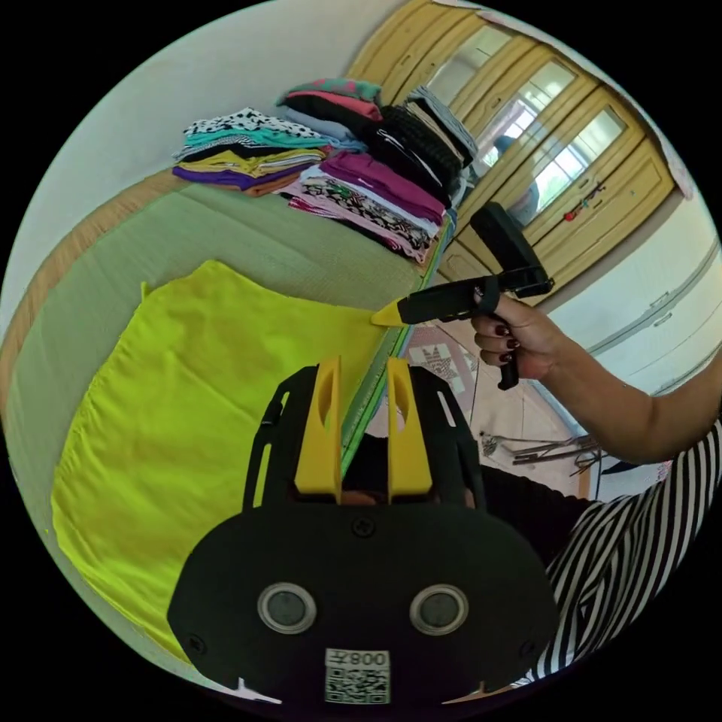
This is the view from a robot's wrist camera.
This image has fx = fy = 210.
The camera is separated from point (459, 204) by 91.4 cm.
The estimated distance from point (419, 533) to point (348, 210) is 61.0 cm.
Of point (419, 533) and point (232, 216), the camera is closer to point (419, 533).
